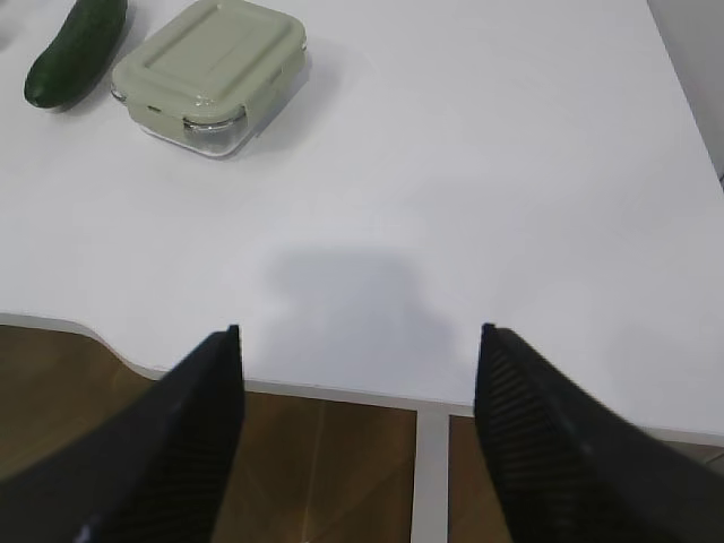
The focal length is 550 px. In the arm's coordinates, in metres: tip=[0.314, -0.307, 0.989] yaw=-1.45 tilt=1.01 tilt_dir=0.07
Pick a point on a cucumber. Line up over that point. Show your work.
Cucumber: pixel (74, 61)
Where the gripper would land: (319, 514)
Gap right in the image ≈ -0.197 m
Gap up in the image ≈ 0.317 m
Image right, in the arm's axes = (cos(yaw), sin(yaw)) = (cos(-1.45), sin(-1.45)) = (0.121, -0.993)
Image up, in the arm's axes = (-sin(yaw), cos(yaw)) = (0.993, 0.121)
Move = gap right × image right + gap up × image up = -0.197 × (0.121, -0.993) + 0.317 × (0.993, 0.121) = (0.291, 0.234) m
Target = tip + move = (0.314, -0.307) + (0.291, 0.234) = (0.605, -0.073) m
Length of the move = √(0.291² + 0.234²) = 0.373 m
Lined up before the move (within 0.02 m)? 0.373 ≥ 0.02, so no
